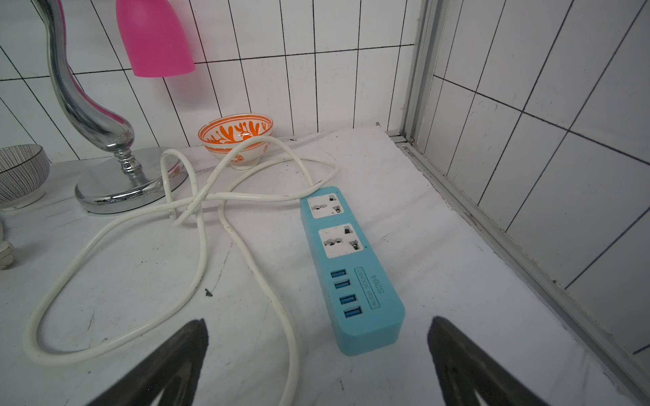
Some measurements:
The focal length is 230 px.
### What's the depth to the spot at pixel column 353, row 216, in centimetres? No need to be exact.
I'd estimate 24 cm.

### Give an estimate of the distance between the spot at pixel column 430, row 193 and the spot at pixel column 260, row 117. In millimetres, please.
Somewhere around 286 mm.

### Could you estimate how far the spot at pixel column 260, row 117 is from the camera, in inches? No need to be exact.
The camera is 15 in from the spot at pixel column 260, row 117.

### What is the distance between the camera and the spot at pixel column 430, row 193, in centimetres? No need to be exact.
The camera is 31 cm from the spot at pixel column 430, row 193.

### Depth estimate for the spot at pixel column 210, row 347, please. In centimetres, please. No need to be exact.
18 cm or so.

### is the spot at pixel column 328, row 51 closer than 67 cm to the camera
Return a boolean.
true

